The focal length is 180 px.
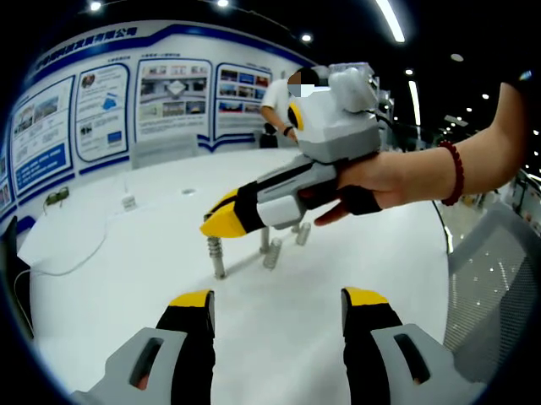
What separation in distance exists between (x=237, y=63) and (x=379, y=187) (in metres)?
2.692

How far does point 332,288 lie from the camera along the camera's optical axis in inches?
7.52

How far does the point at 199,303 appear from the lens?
0.264 feet

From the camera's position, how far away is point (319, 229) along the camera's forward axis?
317mm

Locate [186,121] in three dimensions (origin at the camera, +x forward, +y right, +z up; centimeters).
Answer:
(179.0, -106.4, 103.6)

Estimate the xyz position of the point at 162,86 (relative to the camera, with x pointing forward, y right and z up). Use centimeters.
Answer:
(137.8, -126.3, 136.1)

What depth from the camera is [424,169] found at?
11.8 centimetres

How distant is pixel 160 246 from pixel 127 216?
0.582 feet

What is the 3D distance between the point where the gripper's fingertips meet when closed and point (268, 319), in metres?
0.067

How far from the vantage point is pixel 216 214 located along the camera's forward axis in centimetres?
14.8

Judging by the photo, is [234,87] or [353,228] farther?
[234,87]

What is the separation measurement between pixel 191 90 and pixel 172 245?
2194mm

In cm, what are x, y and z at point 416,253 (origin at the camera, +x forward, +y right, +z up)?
(24.1, 25.5, -8.4)

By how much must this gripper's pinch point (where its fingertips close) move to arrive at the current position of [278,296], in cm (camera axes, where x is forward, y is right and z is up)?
(6.6, 0.1, -4.1)

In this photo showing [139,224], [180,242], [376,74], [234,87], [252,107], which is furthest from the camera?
[376,74]

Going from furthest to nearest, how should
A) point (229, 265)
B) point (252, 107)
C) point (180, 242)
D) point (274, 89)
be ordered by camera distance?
point (252, 107), point (274, 89), point (180, 242), point (229, 265)

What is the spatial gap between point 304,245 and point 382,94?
12.417 feet

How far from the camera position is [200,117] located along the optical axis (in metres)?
1.898

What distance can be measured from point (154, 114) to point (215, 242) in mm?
2115

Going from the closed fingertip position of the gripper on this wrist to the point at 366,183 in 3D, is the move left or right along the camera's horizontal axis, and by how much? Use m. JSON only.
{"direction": "right", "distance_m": 0.075}

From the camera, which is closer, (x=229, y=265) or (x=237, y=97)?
(x=229, y=265)

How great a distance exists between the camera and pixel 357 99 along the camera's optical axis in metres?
0.104

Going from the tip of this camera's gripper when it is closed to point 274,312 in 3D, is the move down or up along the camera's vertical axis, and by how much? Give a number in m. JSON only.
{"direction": "down", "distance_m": 0.050}

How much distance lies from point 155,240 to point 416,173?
36.4 cm

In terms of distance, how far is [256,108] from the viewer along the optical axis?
2398mm

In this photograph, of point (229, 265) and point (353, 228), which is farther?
point (353, 228)

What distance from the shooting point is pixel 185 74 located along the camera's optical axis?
58.72 inches
